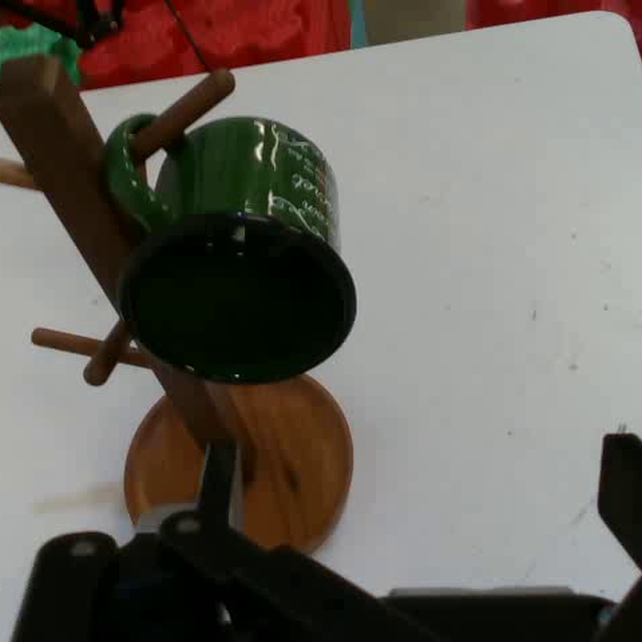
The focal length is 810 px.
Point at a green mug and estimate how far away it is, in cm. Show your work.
Pixel: (237, 290)
Opposite edges: (217, 121), (247, 383)
Size in the image = √((247 - 217)² + (383 - 121)²) = 264 px
Actual size ≈ 10.8 cm
Depth = focal length · actual size / size in the image = 810 · 10.8 / 264 = 33.1 cm
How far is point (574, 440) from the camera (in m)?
0.484
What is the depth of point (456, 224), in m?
0.604
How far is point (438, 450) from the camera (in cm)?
50.1
